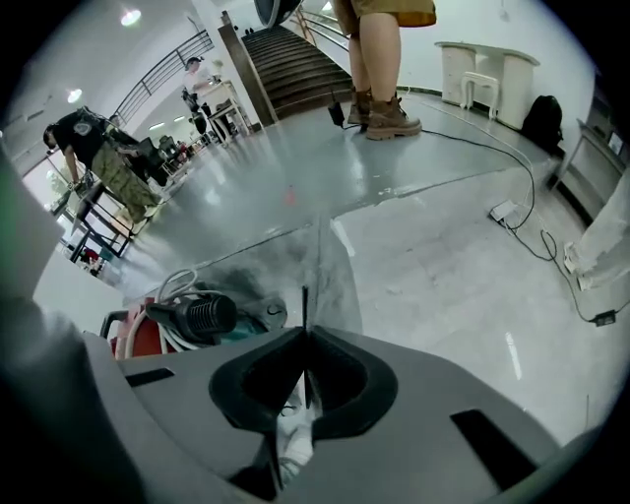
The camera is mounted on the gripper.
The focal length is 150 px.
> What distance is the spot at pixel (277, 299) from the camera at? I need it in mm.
460 millimeters
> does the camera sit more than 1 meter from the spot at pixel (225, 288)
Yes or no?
no
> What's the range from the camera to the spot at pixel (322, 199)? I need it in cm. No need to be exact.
34 centimeters
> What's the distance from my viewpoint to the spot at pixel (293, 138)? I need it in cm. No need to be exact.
72 centimeters
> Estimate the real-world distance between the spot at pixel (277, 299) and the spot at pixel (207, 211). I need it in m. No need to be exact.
0.46 meters
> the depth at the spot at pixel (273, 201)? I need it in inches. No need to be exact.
16 inches
